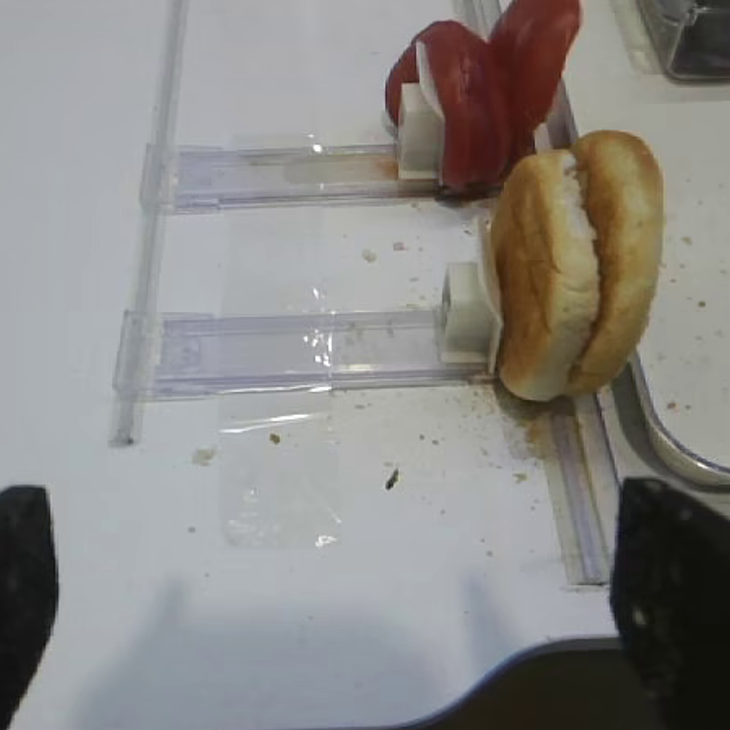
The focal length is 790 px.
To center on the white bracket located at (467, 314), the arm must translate right.
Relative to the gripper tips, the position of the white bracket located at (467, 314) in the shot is higher.
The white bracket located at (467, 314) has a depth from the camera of 0.293 metres.
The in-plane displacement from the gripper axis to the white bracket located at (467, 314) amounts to 0.051 metres to the right and 0.024 metres down.
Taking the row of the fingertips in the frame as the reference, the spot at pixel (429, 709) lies below it.
